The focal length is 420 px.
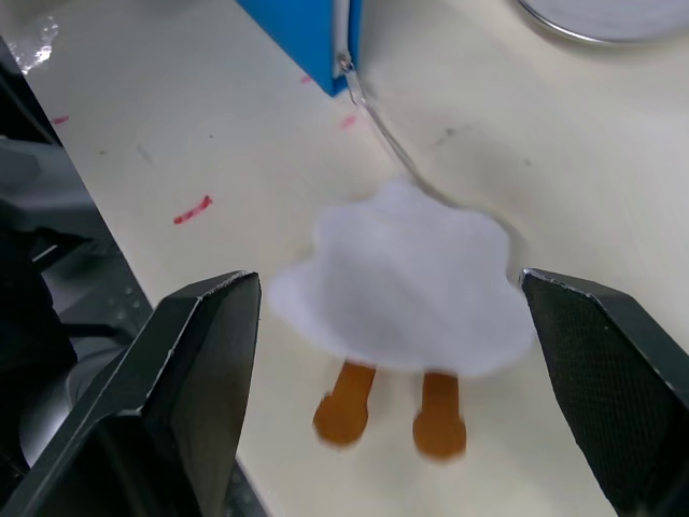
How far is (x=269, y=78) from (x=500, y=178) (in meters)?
0.131

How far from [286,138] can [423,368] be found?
0.436 ft

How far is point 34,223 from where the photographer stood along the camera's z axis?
0.375 m

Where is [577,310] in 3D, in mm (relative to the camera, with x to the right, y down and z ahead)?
(43, 11, 77)

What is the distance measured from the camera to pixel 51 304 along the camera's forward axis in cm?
33.1

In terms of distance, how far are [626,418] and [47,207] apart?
1.470 feet

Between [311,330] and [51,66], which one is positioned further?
[51,66]

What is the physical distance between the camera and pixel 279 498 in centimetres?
15.2

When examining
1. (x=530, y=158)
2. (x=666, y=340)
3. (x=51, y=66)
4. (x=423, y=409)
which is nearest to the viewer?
(x=666, y=340)

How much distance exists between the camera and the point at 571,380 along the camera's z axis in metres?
0.080

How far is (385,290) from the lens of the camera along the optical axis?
15.6 centimetres

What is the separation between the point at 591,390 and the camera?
0.241ft

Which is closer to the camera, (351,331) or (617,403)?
(617,403)

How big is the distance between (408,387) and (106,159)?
7.33 inches

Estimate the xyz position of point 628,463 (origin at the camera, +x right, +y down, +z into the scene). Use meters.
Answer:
(0.044, 0.033, 0.065)

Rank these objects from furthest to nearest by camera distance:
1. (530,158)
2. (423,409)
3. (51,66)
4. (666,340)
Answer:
(51,66) > (530,158) > (423,409) > (666,340)

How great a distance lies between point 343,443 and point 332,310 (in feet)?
0.147

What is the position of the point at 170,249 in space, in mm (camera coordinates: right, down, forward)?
(-81, -2, 198)

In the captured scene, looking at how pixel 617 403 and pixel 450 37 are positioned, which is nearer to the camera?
pixel 617 403

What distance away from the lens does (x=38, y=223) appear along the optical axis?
0.377m

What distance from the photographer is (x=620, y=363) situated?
0.066 meters

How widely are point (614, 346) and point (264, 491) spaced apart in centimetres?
13.3

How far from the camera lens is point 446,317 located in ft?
0.486
